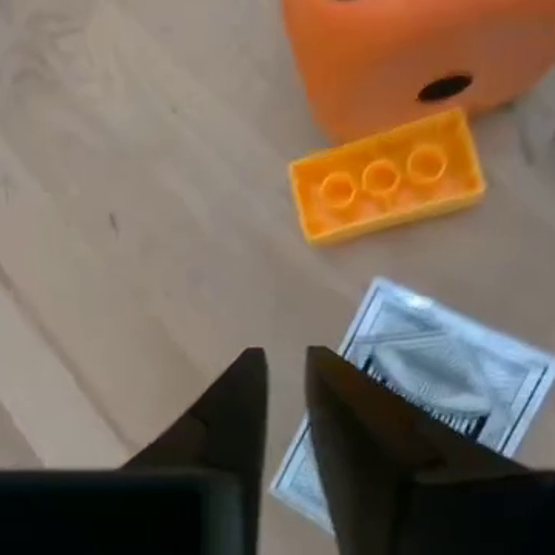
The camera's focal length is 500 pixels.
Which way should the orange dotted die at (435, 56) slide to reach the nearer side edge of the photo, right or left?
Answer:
Right.
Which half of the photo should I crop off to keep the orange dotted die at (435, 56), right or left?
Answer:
Left.
